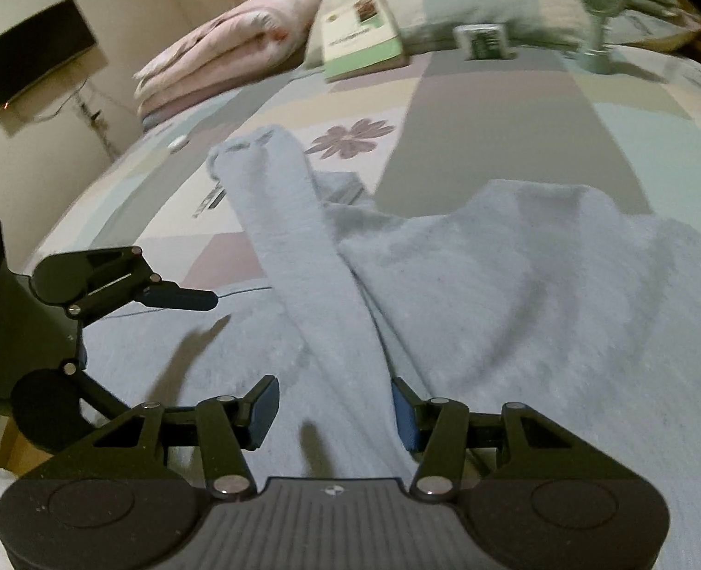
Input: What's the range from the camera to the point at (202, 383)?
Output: 217 mm
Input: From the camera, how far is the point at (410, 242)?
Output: 222 mm
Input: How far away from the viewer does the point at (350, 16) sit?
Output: 599 mm
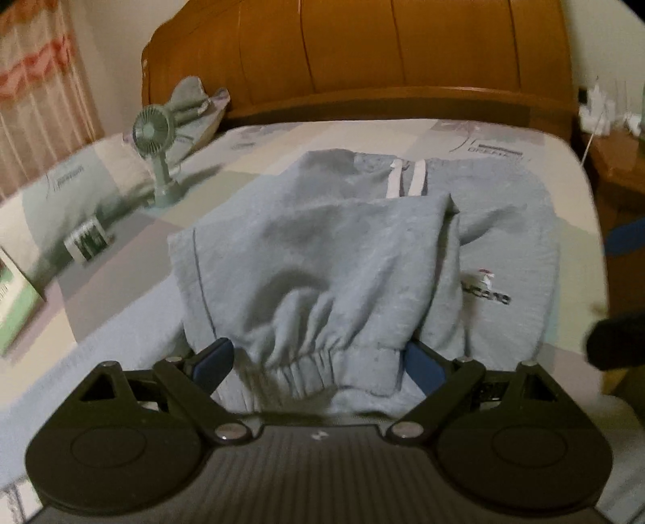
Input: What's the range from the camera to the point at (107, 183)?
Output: 532 mm
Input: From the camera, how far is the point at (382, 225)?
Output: 173 mm
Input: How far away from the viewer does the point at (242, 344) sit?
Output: 150 mm
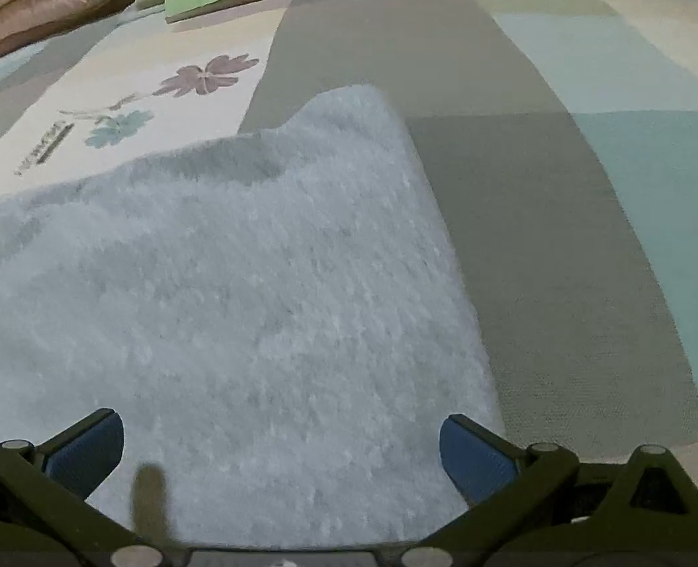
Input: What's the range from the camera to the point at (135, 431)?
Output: 166 mm
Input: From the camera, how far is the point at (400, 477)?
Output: 147 mm
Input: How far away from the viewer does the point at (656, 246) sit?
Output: 223 mm
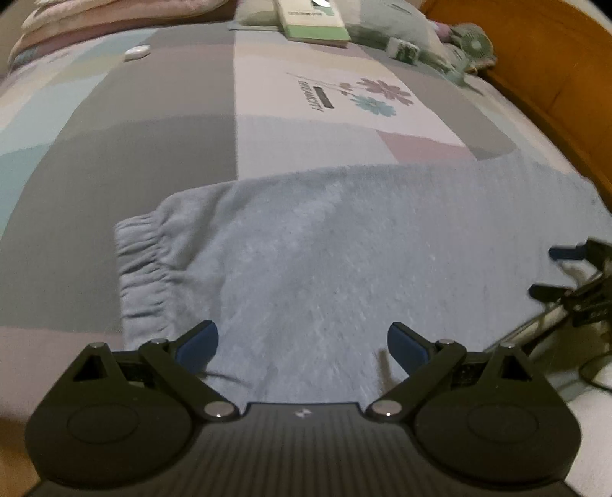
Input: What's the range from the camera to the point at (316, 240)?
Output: 201 mm
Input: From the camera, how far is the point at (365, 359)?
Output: 160 mm
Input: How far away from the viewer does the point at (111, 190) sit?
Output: 199 mm
